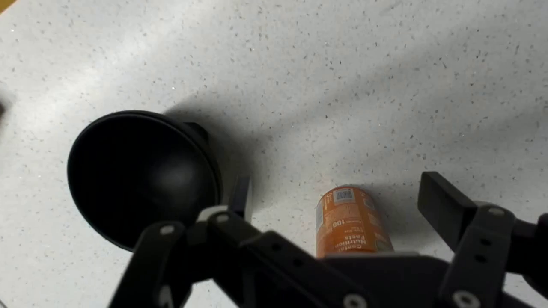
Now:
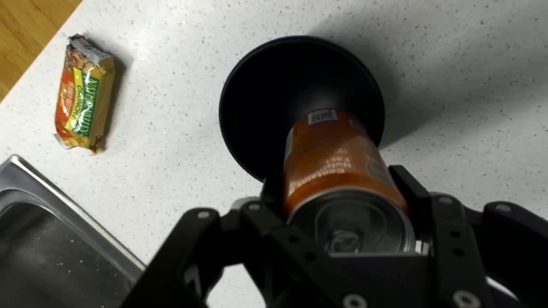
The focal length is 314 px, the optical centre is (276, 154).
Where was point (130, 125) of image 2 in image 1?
[4, 164]
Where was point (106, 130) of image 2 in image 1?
out of view
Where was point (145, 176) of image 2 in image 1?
[16, 217]
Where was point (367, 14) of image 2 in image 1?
[230, 96]
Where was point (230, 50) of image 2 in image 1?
[106, 108]
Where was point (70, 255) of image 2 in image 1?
out of view
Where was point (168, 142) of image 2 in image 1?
[41, 186]
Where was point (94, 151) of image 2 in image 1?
out of view
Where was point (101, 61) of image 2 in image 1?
out of view
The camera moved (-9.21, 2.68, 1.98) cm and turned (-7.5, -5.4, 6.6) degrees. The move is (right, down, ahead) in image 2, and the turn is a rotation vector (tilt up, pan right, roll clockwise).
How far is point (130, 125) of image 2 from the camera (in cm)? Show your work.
Same point in image 1: (4, 164)
Lens distortion: small
Without the rotation = (4, 164) rotated by (7.5, 5.4, -6.6) degrees = (53, 151)
Parallax in x = 53 − 130 = -77 px
Pixels from centre = 53 − 276 = -223 px
Depth = (focal length × move right − pixels from centre × move ahead) / parallax = (314 × (-9.21) − (-223) × 1.98) / (-77) = (-2891.94 − (-441.54)) / (-77) = -2450.4 / (-77) = 31.8 cm
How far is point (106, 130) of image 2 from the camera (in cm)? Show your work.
Same point in image 1: out of view, so can't triangulate
Estimated depth ≈ 32.7 cm
